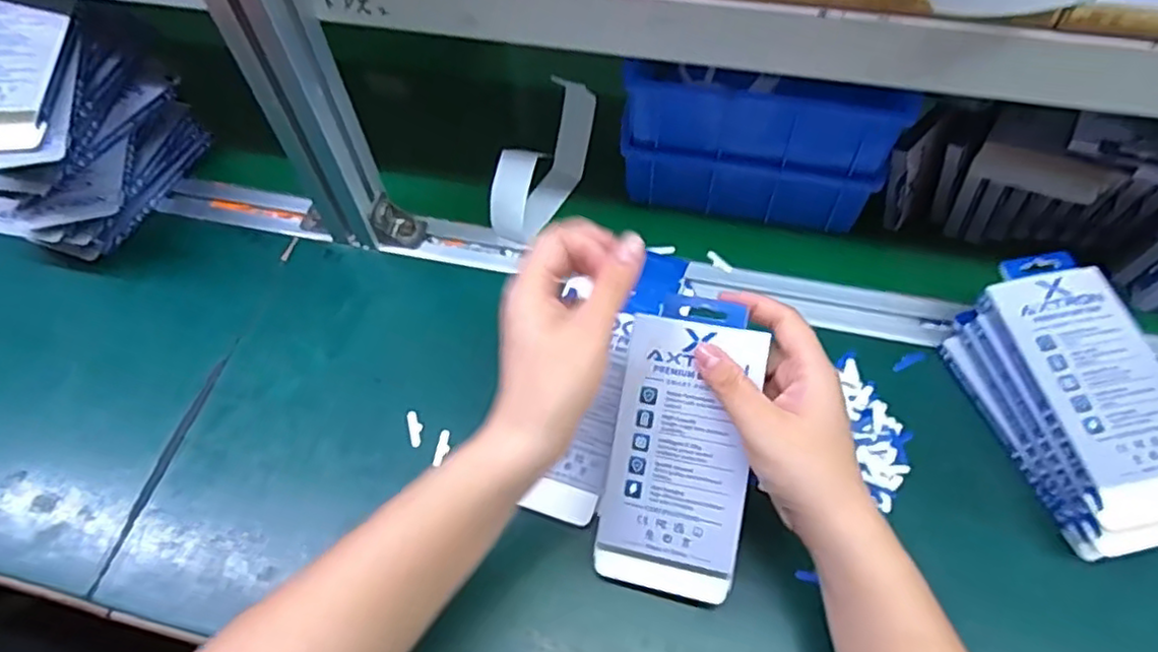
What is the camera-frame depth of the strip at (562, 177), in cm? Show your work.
Edges: (591, 92), (494, 232)
True size parallel to the image plane ≈ 14.1 cm
Apparent size = √((591 - 494)² + (232 - 92)²) = 170 px
Focal length ≈ 670 px
Distance from the camera = focal length × true size / apparent size = 670 × 14.1 / 170 = 55.6 cm
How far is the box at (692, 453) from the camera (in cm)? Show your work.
Edges: (723, 301), (676, 596)
True size parallel to the image plane ≈ 17.0 cm
Apparent size = √((723 - 676)² + (596 - 301)²) = 299 px
Distance from the camera = focal length × true size / apparent size = 670 × 17.0 / 299 = 38.1 cm
